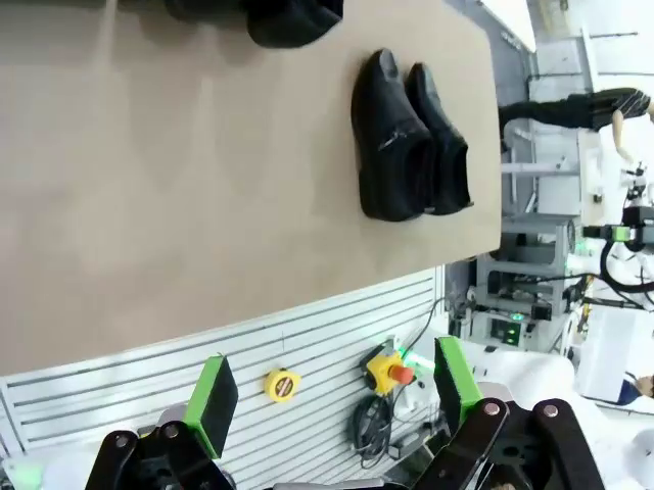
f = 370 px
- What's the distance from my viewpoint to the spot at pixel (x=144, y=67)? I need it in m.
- ~0.324 m
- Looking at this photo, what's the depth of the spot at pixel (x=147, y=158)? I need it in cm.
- ~34.4 cm
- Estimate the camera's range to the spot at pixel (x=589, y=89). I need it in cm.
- ~297.2 cm
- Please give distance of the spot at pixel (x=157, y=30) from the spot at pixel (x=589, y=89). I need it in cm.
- ~420.9 cm
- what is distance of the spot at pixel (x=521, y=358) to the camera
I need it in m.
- ~0.728 m
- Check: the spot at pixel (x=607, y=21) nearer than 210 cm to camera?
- no
